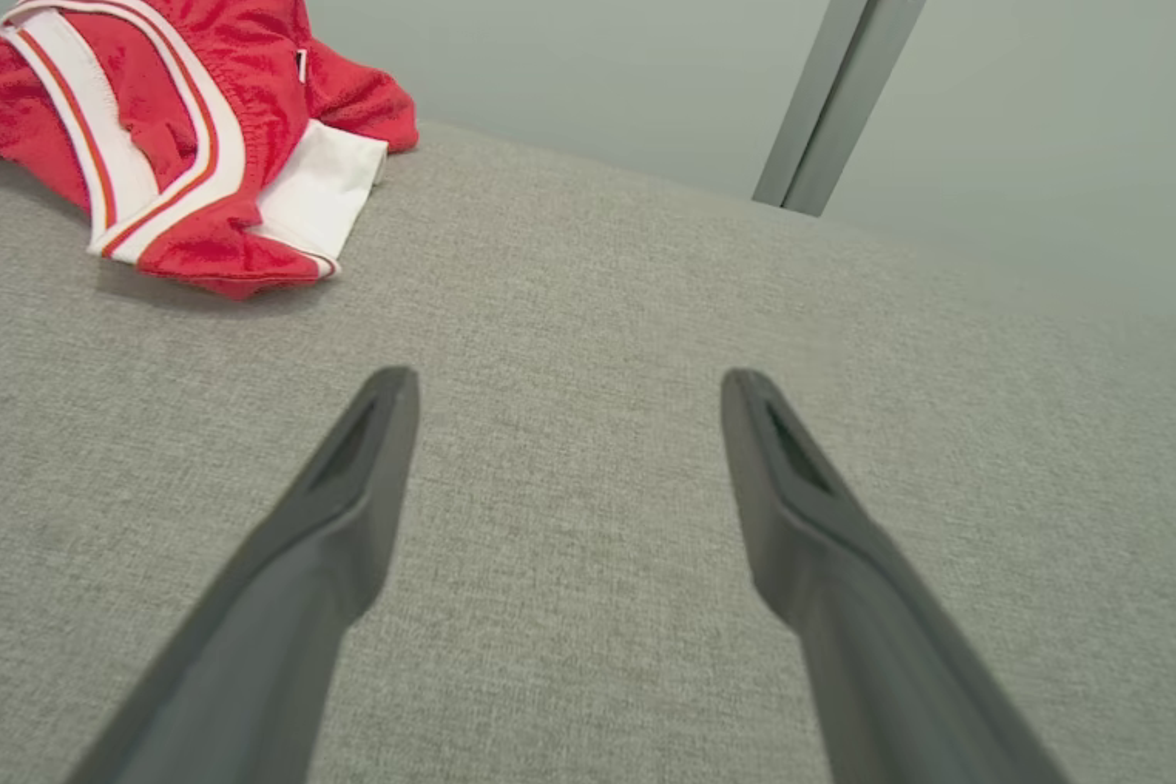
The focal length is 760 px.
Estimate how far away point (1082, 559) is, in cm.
25.1
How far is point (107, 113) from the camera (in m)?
0.296
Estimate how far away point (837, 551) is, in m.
0.075
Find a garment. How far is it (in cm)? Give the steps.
Location: (152, 81)
Endpoints: (10, 9), (354, 217)
Apparent size = √((354 − 10)² + (217 − 9)²) = 402 px
Physical size ≈ 16.5 cm
Distance = focal length × physical size ÷ apparent size = 760 × 16.5 ÷ 402 = 31.2 cm
